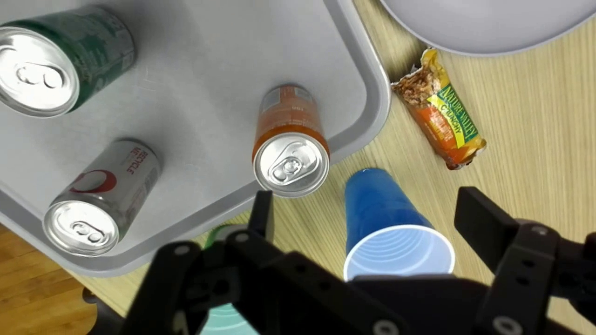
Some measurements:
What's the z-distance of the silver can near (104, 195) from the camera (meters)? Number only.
0.259

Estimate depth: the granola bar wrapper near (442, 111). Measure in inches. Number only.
12.4

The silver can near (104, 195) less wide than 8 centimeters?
Yes.

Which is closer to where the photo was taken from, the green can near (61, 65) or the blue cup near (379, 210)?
green can

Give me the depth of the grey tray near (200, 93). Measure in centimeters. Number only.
31.7

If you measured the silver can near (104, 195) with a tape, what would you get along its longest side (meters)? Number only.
0.113

